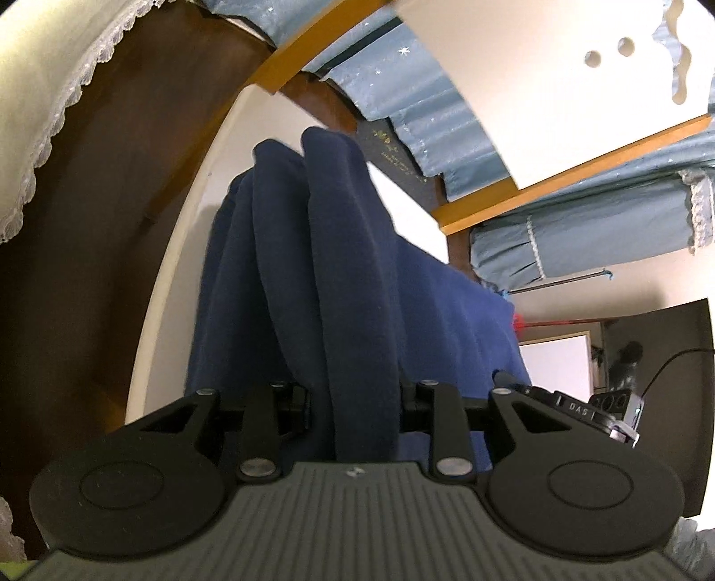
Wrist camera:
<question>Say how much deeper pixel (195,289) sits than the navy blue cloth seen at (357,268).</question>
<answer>62 mm</answer>
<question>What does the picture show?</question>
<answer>A black gripper is holding a bunched navy blue cloth over a white surface, with light blue fabric and a dark floor behind.</answer>
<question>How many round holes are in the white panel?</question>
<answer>Two round holes</answer>
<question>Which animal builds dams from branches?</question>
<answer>Beavers build dams from branches.</answer>
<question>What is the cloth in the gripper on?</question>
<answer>The cloth is on a white surface.</answer>
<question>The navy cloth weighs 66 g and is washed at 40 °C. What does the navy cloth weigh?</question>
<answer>66 g</answer>
